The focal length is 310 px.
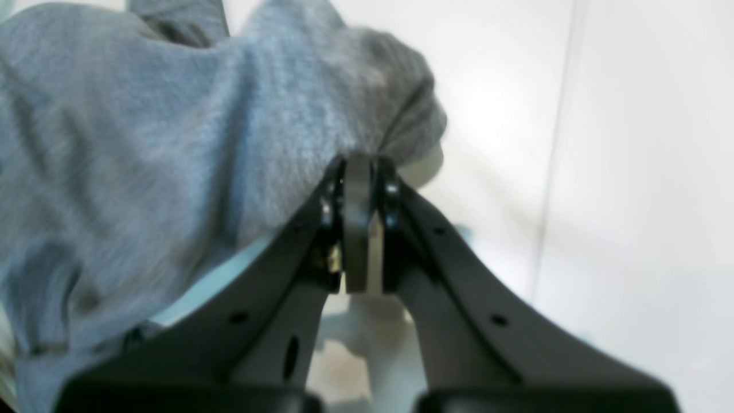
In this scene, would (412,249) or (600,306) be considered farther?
(600,306)

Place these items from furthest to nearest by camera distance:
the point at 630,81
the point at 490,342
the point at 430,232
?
the point at 630,81 → the point at 430,232 → the point at 490,342

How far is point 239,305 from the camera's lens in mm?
60

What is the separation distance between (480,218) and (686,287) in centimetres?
9.6

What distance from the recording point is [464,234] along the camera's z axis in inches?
6.40

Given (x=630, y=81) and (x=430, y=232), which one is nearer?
(x=430, y=232)

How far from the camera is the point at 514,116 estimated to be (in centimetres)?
15.2

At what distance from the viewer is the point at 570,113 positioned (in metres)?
0.15

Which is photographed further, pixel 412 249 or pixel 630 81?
pixel 630 81

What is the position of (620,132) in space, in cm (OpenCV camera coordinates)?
(11.6, -3.4, 14.3)

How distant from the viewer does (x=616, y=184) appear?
14.5 cm

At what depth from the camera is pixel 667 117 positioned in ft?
0.45

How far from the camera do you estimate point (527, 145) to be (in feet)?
0.50

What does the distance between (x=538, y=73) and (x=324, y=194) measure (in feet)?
0.40

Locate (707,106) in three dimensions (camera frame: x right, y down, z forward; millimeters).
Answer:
(148, -44, 134)

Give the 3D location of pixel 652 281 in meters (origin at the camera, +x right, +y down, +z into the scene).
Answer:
(0.133, 0.035, 0.145)

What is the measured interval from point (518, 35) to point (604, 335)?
0.15 m

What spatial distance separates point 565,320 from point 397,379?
9.4 cm

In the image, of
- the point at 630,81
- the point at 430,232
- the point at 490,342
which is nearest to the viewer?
the point at 490,342

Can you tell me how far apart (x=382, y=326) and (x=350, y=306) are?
21mm

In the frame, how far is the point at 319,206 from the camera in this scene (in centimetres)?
9.3

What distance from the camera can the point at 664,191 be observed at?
0.14 metres

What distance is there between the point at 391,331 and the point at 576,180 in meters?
0.12
